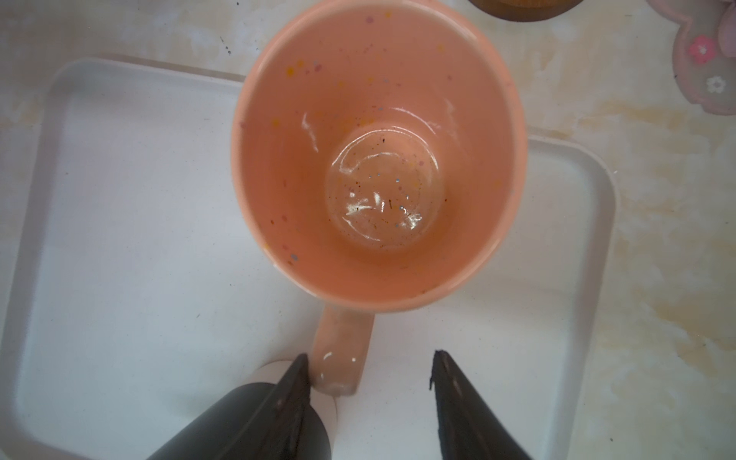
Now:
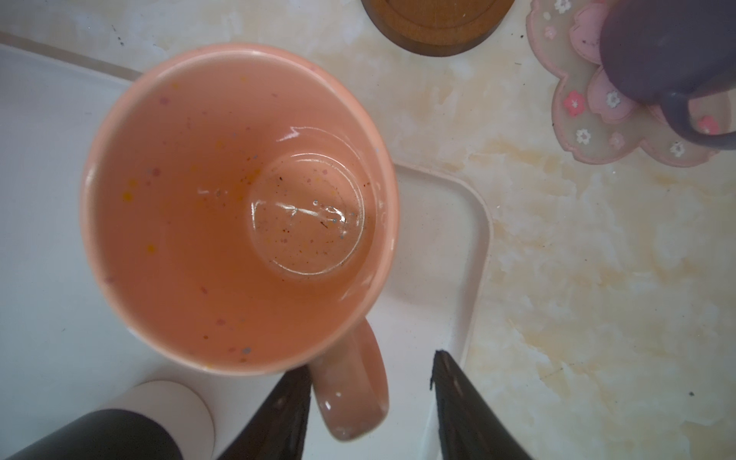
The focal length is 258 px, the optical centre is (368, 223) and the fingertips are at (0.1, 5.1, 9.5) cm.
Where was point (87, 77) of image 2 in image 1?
[204, 83]
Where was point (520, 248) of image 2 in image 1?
[644, 215]
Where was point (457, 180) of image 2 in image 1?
[574, 145]
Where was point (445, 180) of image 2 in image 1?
[559, 146]
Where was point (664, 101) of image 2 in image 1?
out of view
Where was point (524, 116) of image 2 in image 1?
[640, 72]
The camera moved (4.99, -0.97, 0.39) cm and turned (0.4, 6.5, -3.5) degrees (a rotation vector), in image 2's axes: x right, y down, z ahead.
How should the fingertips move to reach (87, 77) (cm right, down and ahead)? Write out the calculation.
Match in image 1: (204, 83)
Lens distortion: small
Corrected for the turn = (204, 83) rotated by (-0.4, -6.5, 3.5) degrees = (170, 62)
Parallax in x = 170 - 87 = 83 px
Pixels from centre = 170 - 368 = -198 px
Depth = (focal length * move right - pixels from centre * move ahead) / parallax = (258 * 4.99 - (-198) * 0.39) / 83 = (1287.42 - (-77.22)) / 83 = 1364.64 / 83 = 16.4 cm
Right of the camera: about -18.0 cm
Down from the camera: about -8.6 cm
Offset = (right, down, depth) - fingertips = (-18.0, -8.6, 16.4) - (0.1, 5.1, 9.5) = (-18.1, -13.7, 6.9) cm
Would closing now pinch that exact spot? no
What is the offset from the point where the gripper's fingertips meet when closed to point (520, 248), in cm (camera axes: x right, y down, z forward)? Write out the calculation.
Match in image 1: (644, 215)
Lens distortion: small
Corrected for the turn = (644, 215) rotated by (-0.4, -6.5, 3.5) degrees = (588, 232)
Parallax in x = 588 - 520 = 68 px
Pixels from centre = 588 - 368 = 220 px
Depth = (focal length * move right - pixels from centre * move ahead) / parallax = (258 * 4.99 - 220 * 0.39) / 68 = (1287.42 - 85.8) / 68 = 1201.62 / 68 = 17.7 cm
Right of the camera = (x - centre x) * depth / focal length = (520 - 368) * 17.7 / 258 = 10.4 cm
Down from the camera = (y - centre y) * depth / focal length = (248 - 223) * 17.7 / 258 = 1.7 cm
Offset = (right, down, depth) - fingertips = (10.4, 1.7, 17.7) - (0.1, 5.1, 9.5) = (10.3, -3.4, 8.2) cm
Would closing now pinch that exact spot? no
